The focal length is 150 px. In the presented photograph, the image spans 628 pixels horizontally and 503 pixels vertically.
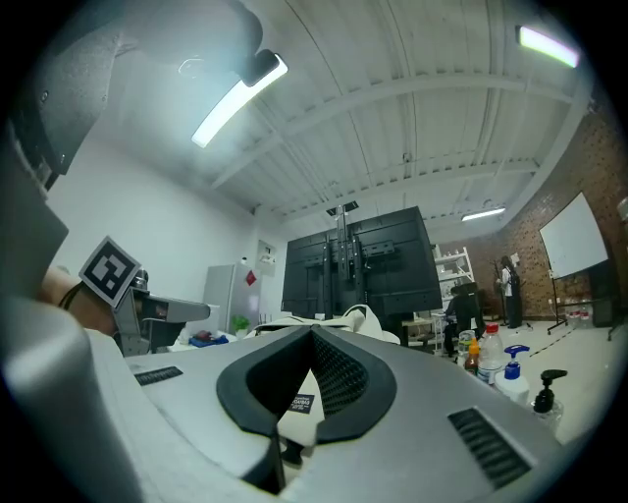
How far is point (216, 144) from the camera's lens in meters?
1.659

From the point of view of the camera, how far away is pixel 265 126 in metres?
1.529

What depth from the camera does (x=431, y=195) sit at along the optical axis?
8.616 ft

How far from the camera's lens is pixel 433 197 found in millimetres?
2668

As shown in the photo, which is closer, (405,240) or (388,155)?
(405,240)

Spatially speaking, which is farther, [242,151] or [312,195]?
[312,195]

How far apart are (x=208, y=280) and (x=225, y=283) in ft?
1.217

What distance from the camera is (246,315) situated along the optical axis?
67.64 inches

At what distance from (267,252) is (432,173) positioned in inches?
136.55

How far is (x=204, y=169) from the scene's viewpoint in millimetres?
2014

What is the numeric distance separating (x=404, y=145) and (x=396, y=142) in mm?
143

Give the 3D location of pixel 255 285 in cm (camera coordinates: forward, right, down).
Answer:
(197.3, -78.0, 46.3)

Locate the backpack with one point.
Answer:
(293, 399)

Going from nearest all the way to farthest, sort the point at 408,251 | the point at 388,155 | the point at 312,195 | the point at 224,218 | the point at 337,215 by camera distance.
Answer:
the point at 408,251 → the point at 337,215 → the point at 388,155 → the point at 224,218 → the point at 312,195

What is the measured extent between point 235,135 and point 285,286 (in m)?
2.072

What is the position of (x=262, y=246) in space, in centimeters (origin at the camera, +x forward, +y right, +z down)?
(278.5, -94.8, -11.5)

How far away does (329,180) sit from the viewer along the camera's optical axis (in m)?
2.462

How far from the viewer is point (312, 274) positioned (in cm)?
124.5
